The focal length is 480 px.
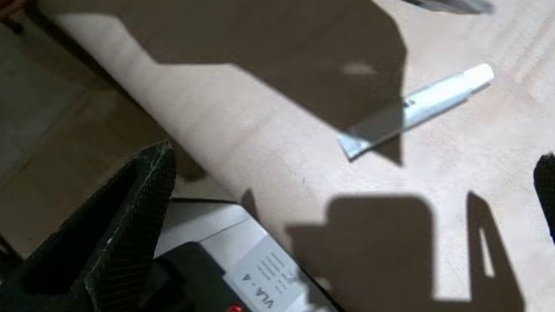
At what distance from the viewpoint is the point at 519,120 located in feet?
0.689

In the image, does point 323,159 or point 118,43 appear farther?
point 118,43

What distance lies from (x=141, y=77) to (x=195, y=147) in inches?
1.84

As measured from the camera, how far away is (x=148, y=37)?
0.831 feet

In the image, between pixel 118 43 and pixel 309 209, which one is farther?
pixel 118 43

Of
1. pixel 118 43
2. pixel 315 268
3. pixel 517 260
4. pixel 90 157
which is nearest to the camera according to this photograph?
pixel 517 260

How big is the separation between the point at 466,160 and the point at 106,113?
959 millimetres

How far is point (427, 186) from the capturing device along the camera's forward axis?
214 millimetres

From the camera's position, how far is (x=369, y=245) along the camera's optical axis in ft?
0.708

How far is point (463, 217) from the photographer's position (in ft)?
0.684

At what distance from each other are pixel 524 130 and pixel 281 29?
0.408ft

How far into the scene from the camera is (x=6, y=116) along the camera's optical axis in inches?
43.61

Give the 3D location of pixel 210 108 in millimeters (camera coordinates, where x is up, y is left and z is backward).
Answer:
(24, 33, -242)

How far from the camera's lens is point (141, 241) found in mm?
99

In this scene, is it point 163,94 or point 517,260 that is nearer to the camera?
point 517,260

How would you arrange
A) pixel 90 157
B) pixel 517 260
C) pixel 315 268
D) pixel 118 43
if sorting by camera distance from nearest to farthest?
pixel 517 260, pixel 315 268, pixel 118 43, pixel 90 157

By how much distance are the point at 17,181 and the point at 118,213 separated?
1.128 metres

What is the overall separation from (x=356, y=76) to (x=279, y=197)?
6.8 centimetres

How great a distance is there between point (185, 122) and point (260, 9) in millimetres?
68

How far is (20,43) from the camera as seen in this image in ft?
3.677

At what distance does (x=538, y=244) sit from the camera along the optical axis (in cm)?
20.0

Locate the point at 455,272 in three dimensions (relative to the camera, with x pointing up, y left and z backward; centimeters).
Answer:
(-5.2, -8.0, -20.6)

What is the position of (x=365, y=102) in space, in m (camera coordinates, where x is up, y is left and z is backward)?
(0.025, -0.042, -0.225)
